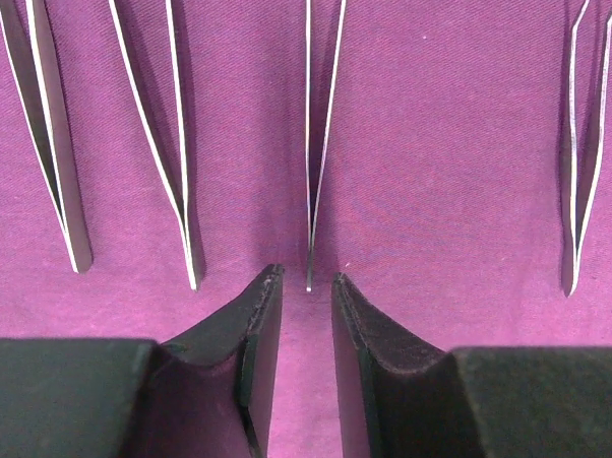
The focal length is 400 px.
depth order the surface at column 271, row 80 vs the surface at column 381, row 387 - farther: the surface at column 271, row 80
range to the surface at column 200, row 144: 5.3 in
range to the surface at column 468, row 57: 4.8 in
the surface at column 468, row 57 to the surface at column 200, row 144 straight line: 3.6 in
depth at the surface at column 5, row 211: 5.8 in
camera-to-surface at column 271, row 162 distance: 5.4 in
